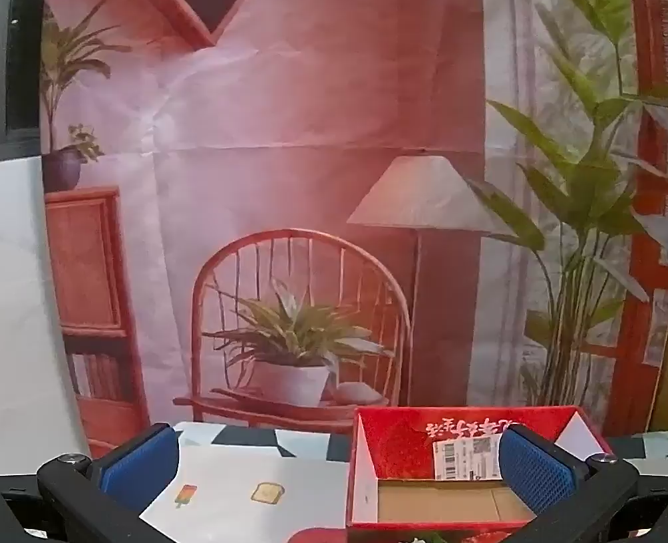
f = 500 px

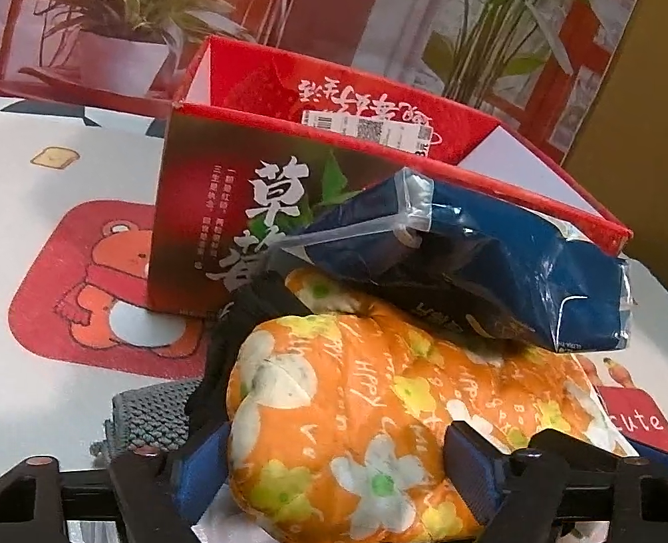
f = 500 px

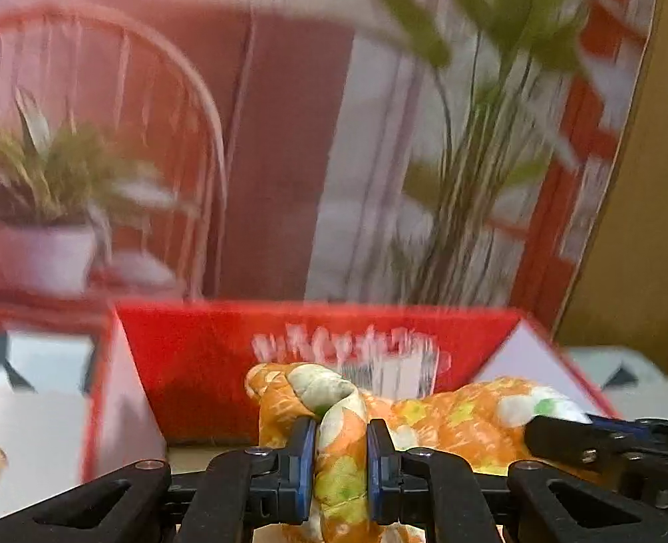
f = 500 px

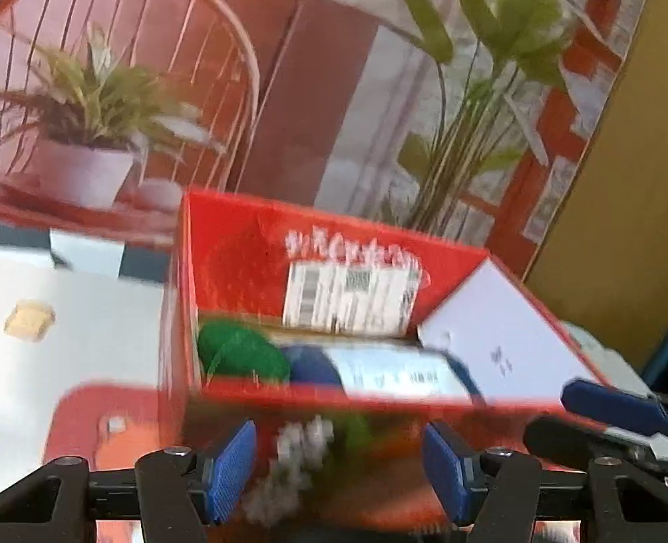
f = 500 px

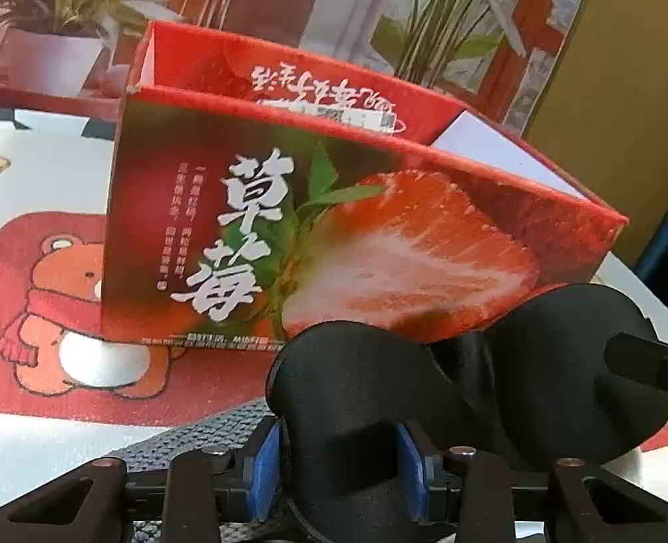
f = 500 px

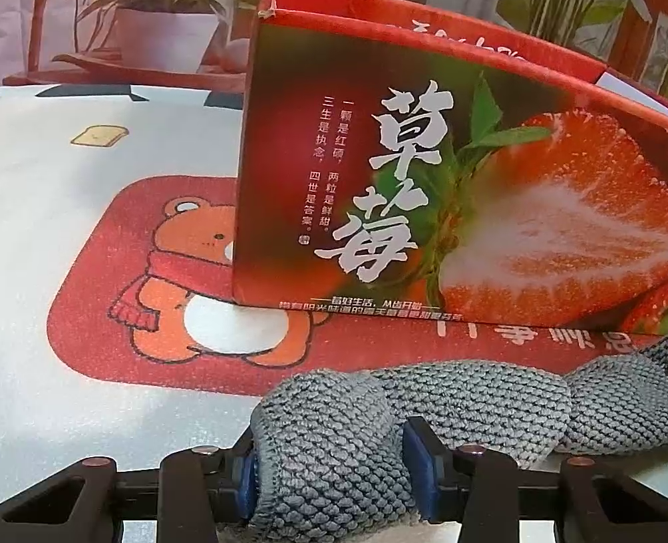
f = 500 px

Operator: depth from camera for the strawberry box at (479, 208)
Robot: ~20.1 cm.
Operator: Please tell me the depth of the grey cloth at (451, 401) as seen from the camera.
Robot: ~14.8 cm.
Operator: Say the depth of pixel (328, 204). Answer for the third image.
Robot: ~57.7 cm.
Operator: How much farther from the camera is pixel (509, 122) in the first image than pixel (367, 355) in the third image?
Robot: 40.4 cm.
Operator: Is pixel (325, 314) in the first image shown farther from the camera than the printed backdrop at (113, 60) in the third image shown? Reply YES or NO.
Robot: YES.
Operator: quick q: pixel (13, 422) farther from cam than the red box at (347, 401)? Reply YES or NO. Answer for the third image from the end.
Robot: YES.
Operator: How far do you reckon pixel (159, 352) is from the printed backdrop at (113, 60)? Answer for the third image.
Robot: ~32.8 cm.
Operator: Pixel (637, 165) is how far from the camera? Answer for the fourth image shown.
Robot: ~69.8 cm.
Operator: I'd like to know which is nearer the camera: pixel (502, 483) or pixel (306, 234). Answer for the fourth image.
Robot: Pixel (502, 483).
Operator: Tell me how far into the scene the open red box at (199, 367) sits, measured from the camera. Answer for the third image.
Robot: ~32.3 cm.
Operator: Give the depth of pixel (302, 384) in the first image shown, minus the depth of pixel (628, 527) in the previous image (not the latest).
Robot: 85.9 cm.
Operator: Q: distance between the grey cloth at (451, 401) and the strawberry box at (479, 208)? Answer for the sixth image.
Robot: ~8.8 cm.
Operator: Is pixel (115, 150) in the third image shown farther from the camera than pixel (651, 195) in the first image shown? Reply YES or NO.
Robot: NO.
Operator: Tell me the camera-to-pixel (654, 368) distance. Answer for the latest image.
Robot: ~20.0 cm.
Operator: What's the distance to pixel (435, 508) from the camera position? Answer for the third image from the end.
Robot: ~30.0 cm.
